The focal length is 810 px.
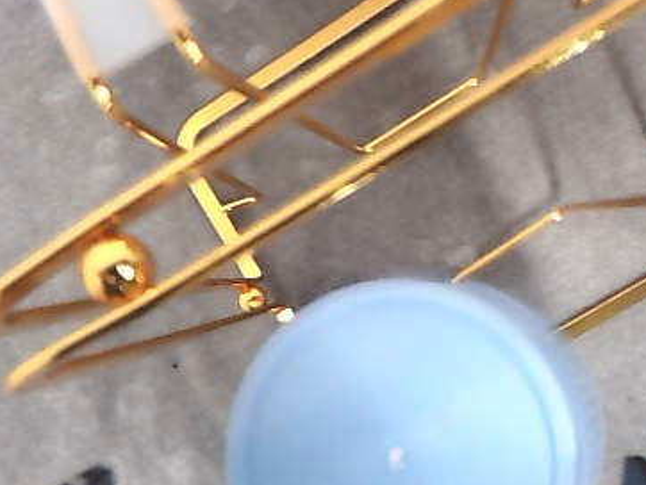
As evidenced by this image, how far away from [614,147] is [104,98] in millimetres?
174

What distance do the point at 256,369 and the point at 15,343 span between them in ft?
0.640

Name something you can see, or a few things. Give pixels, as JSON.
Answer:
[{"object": "gold cupholder", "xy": [323, 61]}]

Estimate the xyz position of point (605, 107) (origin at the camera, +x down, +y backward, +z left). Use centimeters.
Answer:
(-4.5, -26.6, -9.3)

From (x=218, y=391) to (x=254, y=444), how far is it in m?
0.160

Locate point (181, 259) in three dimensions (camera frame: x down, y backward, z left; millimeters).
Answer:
(6, -290, 50)

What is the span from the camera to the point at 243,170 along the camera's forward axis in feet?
0.942

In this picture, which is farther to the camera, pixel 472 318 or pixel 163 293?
pixel 163 293

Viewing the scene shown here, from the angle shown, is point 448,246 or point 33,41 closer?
point 448,246

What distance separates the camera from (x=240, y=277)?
0.941ft

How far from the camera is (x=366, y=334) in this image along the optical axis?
130 millimetres

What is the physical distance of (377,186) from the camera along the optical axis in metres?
0.279

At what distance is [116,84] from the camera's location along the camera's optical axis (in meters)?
0.292

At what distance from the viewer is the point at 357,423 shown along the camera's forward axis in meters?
0.128

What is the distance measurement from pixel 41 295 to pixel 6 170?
0.046 metres

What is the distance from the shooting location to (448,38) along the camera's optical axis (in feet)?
0.897

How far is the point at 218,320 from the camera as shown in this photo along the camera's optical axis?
0.288 m
